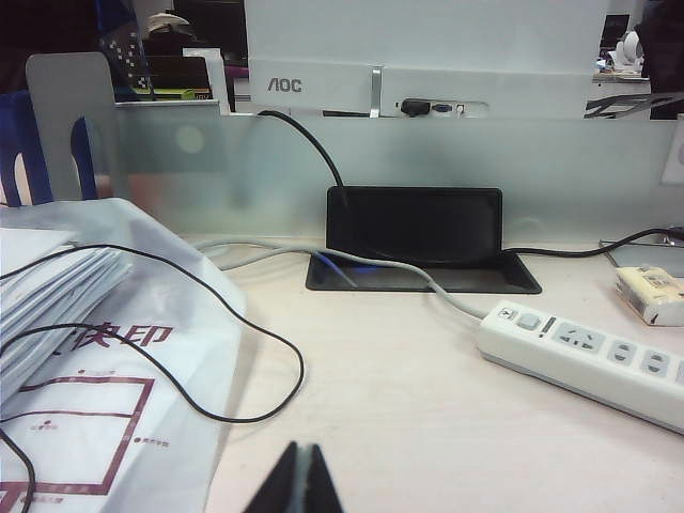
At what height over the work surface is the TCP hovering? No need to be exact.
185 mm
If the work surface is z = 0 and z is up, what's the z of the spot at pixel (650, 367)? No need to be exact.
35 mm
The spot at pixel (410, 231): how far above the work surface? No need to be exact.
29 mm
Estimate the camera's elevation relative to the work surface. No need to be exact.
260 mm
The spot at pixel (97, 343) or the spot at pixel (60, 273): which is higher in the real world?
the spot at pixel (60, 273)
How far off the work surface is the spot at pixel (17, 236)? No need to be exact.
88 mm
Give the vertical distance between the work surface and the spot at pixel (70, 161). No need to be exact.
127 mm
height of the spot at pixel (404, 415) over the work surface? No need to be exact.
0 mm
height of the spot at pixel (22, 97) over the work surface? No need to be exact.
197 mm
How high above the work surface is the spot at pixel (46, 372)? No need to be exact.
32 mm
